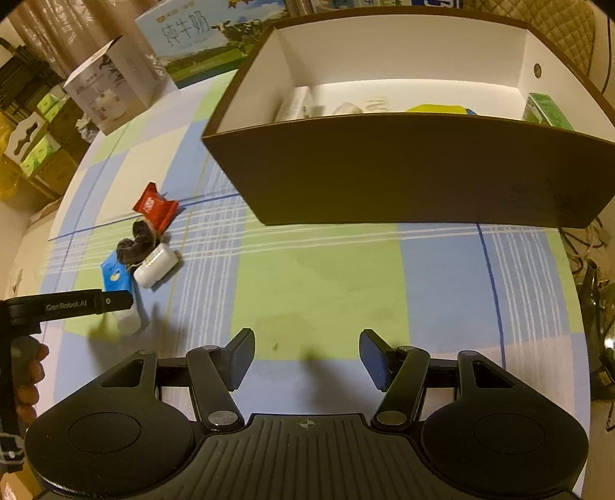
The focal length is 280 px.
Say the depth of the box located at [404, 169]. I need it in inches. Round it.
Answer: I'd say 7 inches.
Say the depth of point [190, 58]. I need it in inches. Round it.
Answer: I'd say 16 inches.
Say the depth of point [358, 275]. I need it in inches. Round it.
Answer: I'd say 9 inches.
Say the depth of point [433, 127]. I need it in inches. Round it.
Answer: I'd say 6 inches.
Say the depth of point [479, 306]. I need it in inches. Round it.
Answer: I'd say 8 inches.
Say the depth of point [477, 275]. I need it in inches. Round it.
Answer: I'd say 8 inches.
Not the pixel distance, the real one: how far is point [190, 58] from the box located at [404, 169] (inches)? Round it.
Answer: It comes to 20 inches.
